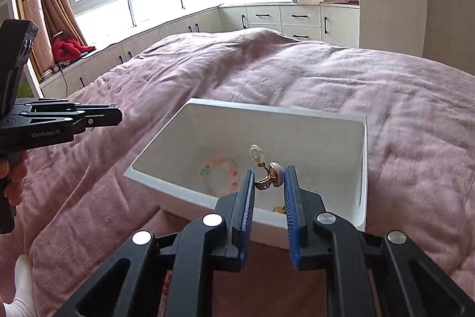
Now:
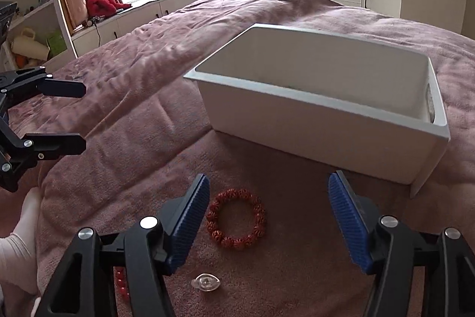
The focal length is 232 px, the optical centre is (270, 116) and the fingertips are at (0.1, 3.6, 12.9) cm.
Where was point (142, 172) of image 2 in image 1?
[108, 250]
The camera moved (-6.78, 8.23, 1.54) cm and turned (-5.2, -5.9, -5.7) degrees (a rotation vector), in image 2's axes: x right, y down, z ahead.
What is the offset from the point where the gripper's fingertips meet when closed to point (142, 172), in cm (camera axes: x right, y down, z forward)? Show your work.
Match in image 1: (108, 250)
Lens distortion: too large to triangulate
Depth by eye ≈ 27.8 cm
Right of the camera ≈ -17.6 cm
Down from the camera ≈ 7.8 cm
Offset = (right, down, depth) − fingertips = (-17.6, 7.8, 27.8) − (0.1, 3.6, 12.9) = (-17.7, 4.2, 14.9) cm
If I closed now, would that point be between the fingertips? no
